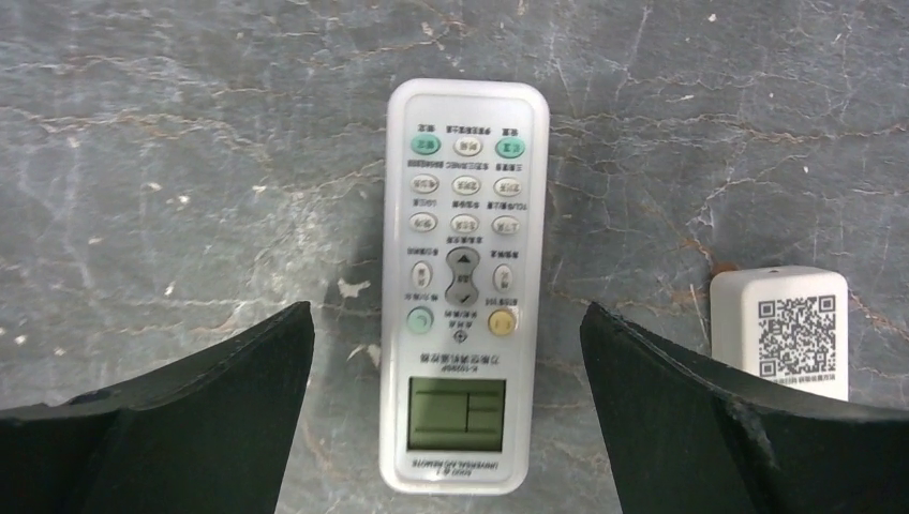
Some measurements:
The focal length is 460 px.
Between the QR label and the remote located at (468, 125), the end effector is closest to the remote.
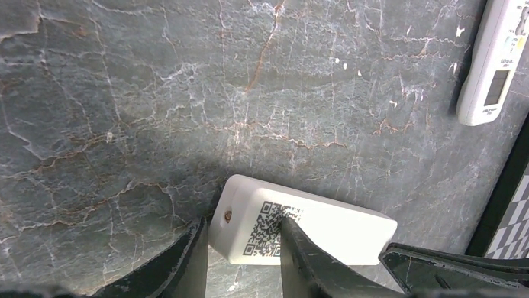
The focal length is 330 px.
Between the white remote control located at (509, 14) and the QR label, the end effector is closest to the QR label.
